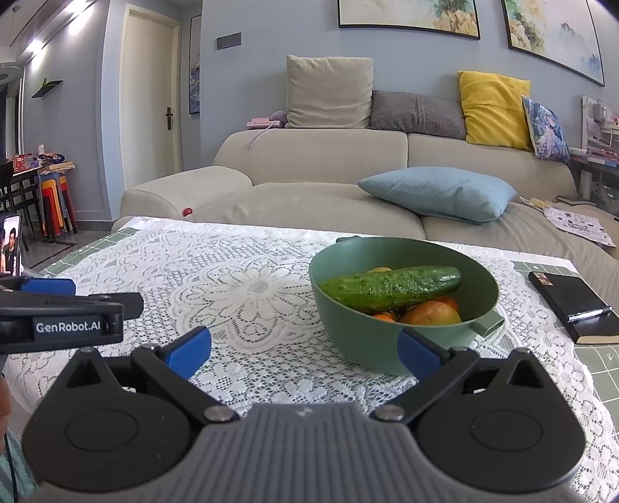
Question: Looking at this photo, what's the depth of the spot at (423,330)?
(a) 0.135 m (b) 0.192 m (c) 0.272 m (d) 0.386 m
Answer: b

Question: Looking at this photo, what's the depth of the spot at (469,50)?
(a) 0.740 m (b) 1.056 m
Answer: b

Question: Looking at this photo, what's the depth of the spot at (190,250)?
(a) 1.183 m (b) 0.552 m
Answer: b

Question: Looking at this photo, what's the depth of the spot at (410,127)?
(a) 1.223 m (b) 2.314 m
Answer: a

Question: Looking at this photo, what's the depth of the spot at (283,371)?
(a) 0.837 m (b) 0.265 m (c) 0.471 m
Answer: b

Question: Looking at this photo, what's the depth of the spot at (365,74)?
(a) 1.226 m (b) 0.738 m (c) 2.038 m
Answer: a

